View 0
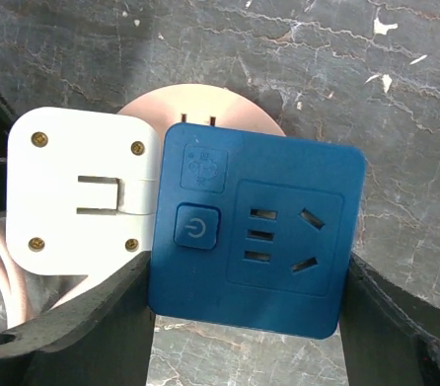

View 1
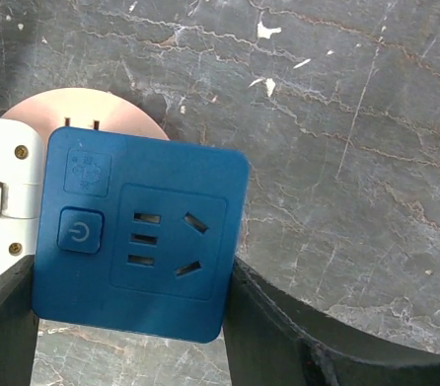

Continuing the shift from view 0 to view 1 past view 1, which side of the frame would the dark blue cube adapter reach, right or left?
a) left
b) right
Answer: a)
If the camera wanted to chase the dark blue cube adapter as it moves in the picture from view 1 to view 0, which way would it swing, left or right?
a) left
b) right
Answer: b)
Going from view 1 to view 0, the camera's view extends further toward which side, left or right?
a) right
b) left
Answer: b)
